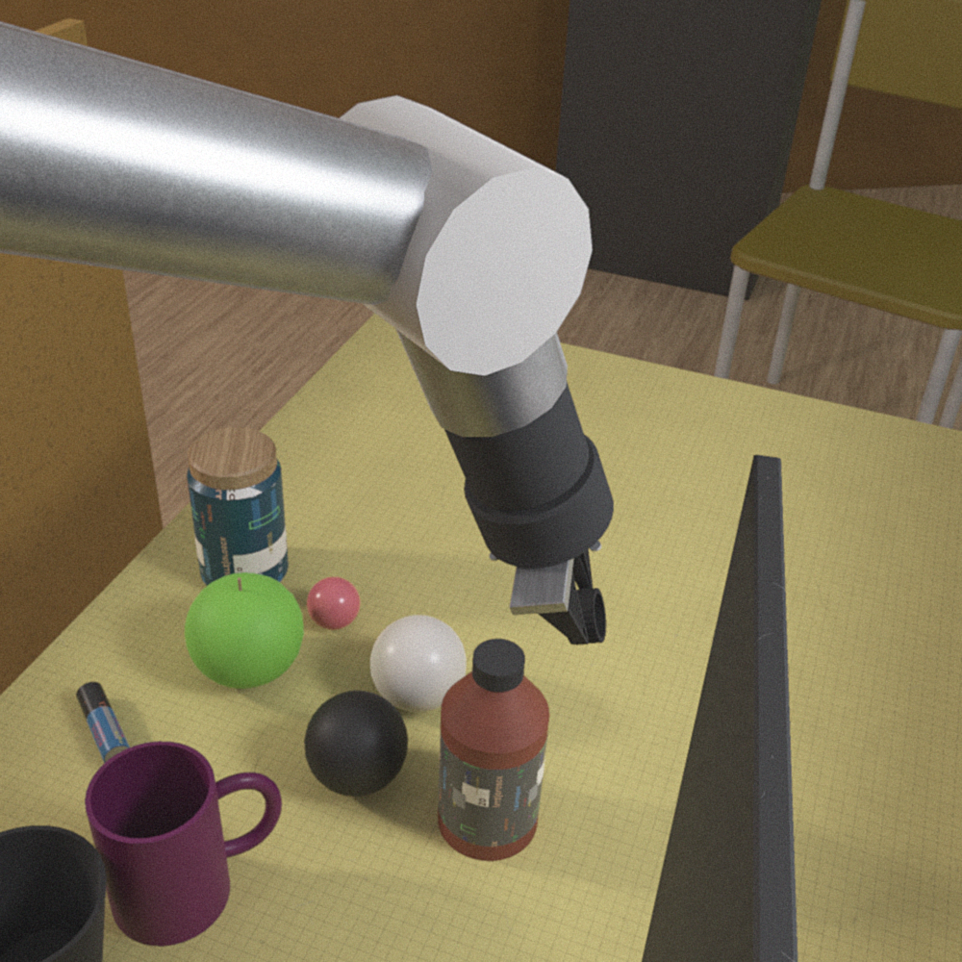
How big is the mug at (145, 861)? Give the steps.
Real size ~ 10.7 cm
Opposite edges: (112, 916), (208, 761)
Apparent size = sqrt((208 - 112)**2 + (916 - 761)**2) = 182 px
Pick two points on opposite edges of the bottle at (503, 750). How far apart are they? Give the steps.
Real size ~ 6.2 cm
Opposite edges: (440, 747), (545, 752)
Apparent size = sqrt((545 - 440)**2 + (752 - 747)**2) = 105 px
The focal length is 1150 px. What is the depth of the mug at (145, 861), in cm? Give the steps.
Depth = focal length * real size / apparent size = 1150 * 10.7 / 182 = 67.6 cm
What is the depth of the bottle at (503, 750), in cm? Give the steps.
Depth = focal length * real size / apparent size = 1150 * 6.2 / 105 = 67.9 cm
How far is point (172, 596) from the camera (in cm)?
89.6
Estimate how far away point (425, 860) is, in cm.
71.4
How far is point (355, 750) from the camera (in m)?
0.71
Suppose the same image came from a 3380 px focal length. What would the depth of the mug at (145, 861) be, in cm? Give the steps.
Depth = focal length * real size / apparent size = 3380 * 10.7 / 182 = 198.7 cm
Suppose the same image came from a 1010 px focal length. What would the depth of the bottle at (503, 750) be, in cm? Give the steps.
Depth = focal length * real size / apparent size = 1010 * 6.2 / 105 = 59.6 cm
